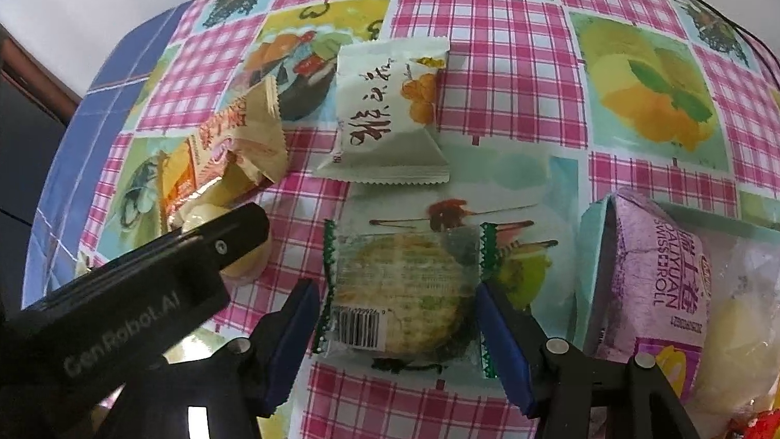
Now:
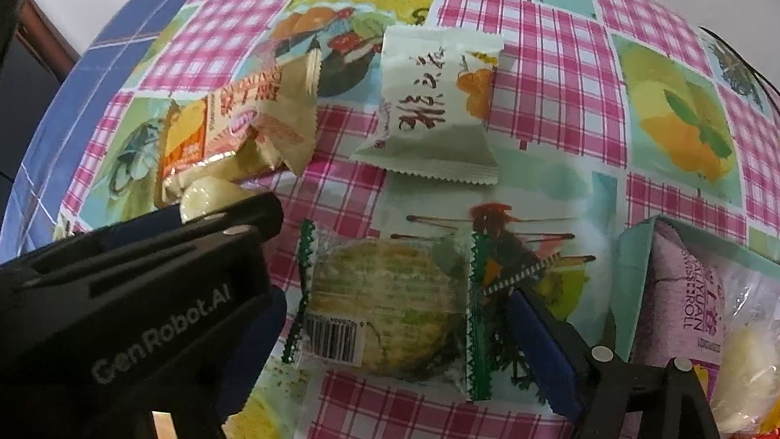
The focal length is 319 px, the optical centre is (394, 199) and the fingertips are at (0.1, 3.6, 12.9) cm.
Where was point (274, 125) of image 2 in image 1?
[248, 145]
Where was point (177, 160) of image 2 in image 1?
[175, 198]
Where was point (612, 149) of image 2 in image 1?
[570, 131]
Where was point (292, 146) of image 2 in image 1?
[268, 160]
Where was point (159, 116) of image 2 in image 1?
[157, 154]
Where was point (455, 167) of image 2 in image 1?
[407, 171]
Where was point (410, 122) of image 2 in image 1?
[359, 136]
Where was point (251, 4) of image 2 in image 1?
[226, 38]
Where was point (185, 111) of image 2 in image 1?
[173, 155]
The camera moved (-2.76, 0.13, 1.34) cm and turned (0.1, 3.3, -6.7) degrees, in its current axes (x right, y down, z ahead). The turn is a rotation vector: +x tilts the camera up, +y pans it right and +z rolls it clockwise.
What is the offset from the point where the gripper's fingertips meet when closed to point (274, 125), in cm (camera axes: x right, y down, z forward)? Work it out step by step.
Same point in image 1: (248, 145)
Lens distortion: too large to triangulate
Depth ≈ 12.8 cm
Right of the camera ≈ -5.2 cm
Down from the camera ≈ -3.2 cm
From the fingertips = (right, down, depth) - fingertips = (-5.2, -3.2, 12.8) - (0.1, 3.6, 12.9) = (-5.3, -6.8, -0.1) cm
If I closed now, would that point be between the fingertips? no
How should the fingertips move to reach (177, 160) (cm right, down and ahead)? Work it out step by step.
Same point in image 1: (175, 198)
Lens distortion: too large to triangulate
Depth ≈ 13.7 cm
Right of the camera ≈ -11.3 cm
Down from the camera ≈ -2.0 cm
From the fingertips = (right, down, depth) - fingertips = (-11.3, -2.0, 13.7) - (0.1, 3.6, 12.9) = (-11.4, -5.6, 0.8) cm
If I closed now, would that point be between the fingertips? no
